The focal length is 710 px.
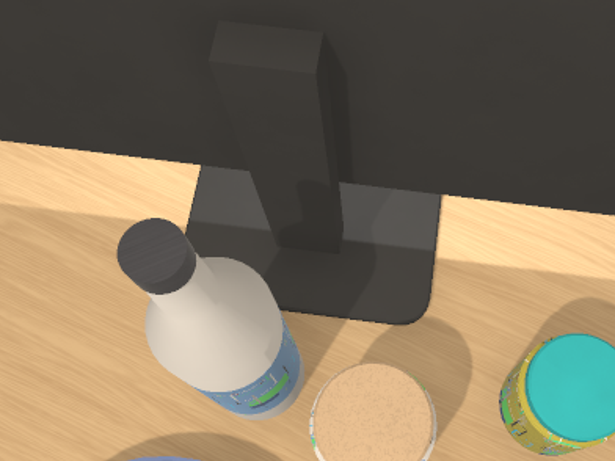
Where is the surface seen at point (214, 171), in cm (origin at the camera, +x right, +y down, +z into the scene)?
(-8.3, -5.2, 65.4)

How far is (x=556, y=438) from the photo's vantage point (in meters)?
0.467

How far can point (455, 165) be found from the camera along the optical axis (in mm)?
483

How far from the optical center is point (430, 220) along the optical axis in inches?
24.36

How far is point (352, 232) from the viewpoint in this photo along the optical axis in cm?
62.1

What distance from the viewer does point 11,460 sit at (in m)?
0.585

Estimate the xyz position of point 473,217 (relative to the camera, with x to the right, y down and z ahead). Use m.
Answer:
(0.149, -0.012, 0.627)

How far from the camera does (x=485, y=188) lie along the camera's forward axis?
508 mm

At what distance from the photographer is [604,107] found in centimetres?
38.8

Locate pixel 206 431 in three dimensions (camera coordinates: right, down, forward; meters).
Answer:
(-0.082, 0.164, 0.578)

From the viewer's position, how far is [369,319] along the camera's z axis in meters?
0.592

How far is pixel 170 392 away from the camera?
593 millimetres

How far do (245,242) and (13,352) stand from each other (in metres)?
0.213
